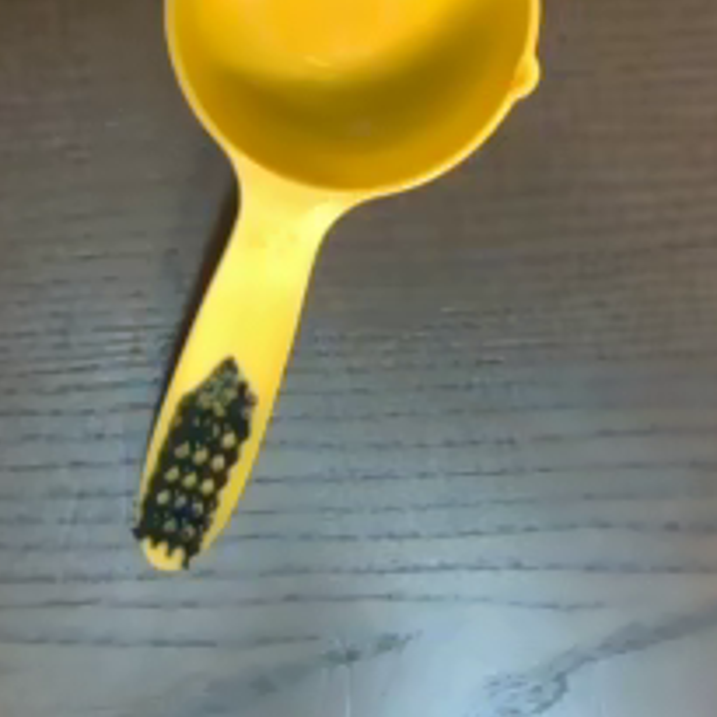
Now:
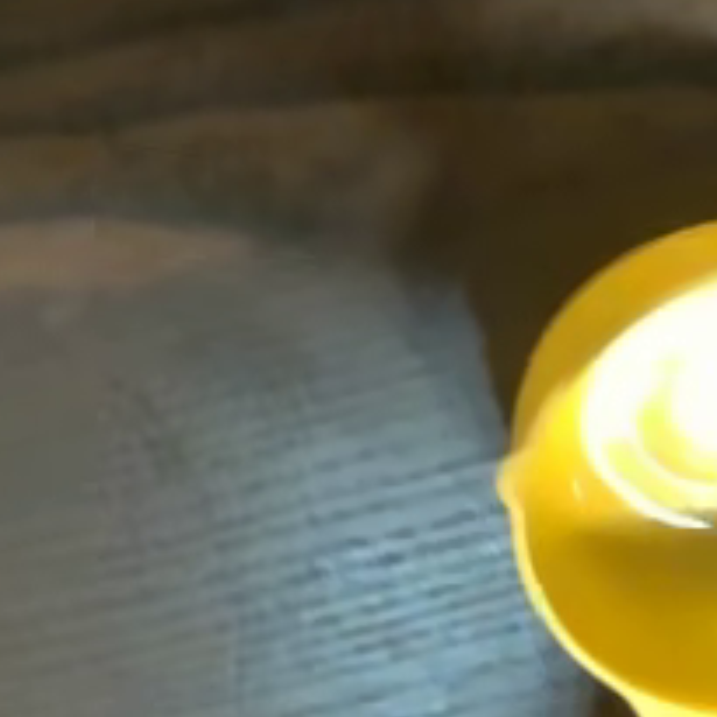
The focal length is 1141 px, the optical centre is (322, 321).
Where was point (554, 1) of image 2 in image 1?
out of view
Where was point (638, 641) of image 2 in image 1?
[246, 127]
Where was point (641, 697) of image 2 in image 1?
[241, 159]
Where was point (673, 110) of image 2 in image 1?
out of view
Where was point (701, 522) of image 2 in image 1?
[317, 85]
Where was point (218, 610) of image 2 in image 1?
out of view
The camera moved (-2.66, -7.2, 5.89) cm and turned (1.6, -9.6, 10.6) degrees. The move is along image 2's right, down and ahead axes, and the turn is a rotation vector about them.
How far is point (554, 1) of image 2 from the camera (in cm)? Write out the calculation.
Same point in image 1: out of view, so can't triangulate
Estimated depth ≈ 15.5 cm
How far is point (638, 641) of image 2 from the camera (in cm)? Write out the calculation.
Same point in image 1: (246, 127)
Lens distortion: small
With the camera's turn undone = (246, 127) rotated by (-1.6, 9.6, -10.6) degrees = (405, 159)
Disparity in y = 159 - 641 = -482 px
Pixels from centre = 159 - 321 = -162 px
Depth = (focal length · move down - pixels from centre · move ahead) / disparity = (1141 · (-7.2) - (-162) · 5.89) / (-482) = (-8215.2 - (-954.18)) / (-482) = -7261.02 / (-482) = 15.1 cm
